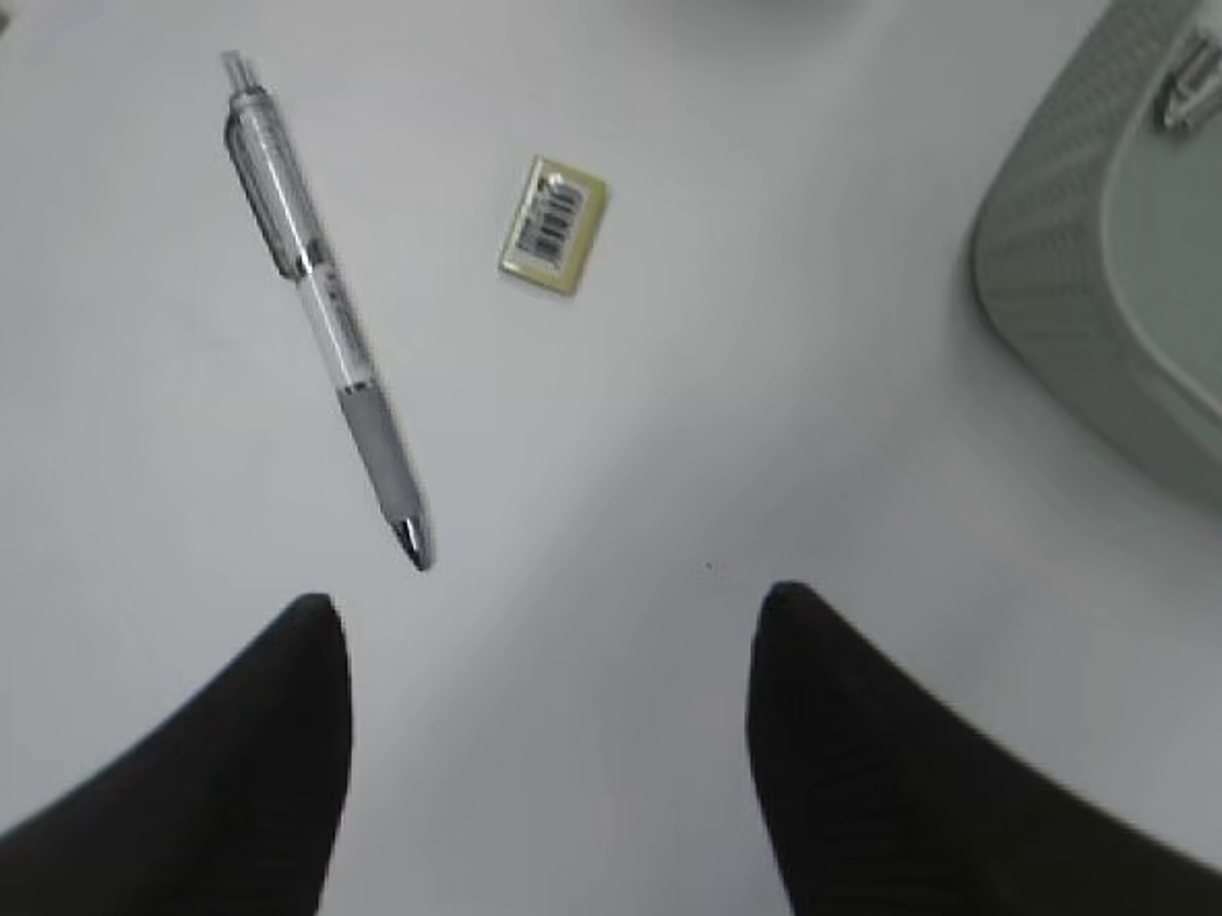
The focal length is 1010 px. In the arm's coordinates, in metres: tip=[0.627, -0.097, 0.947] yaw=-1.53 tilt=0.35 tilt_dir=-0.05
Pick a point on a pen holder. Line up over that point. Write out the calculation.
Pen holder: pixel (1101, 226)
Where the gripper would land: (524, 504)
Error right in the picture ~ 0.118 m
Error up in the picture ~ 0.066 m
Picture right, in the arm's axes = (cos(yaw), sin(yaw)) = (cos(-1.53), sin(-1.53)) = (0.041, -0.999)
Picture up, in the arm's axes = (-sin(yaw), cos(yaw)) = (0.999, 0.041)
Move = error right * picture right + error up * picture up = 0.118 * (0.041, -0.999) + 0.066 * (0.999, 0.041) = (0.071, -0.115) m
Goal = tip + move = (0.627, -0.097) + (0.071, -0.115) = (0.698, -0.212) m
Length of the move = sqrt(0.071**2 + (-0.115)**2) = 0.135 m
Lined up before moving (within 0.02 m)? 0.135 >= 0.02, so no
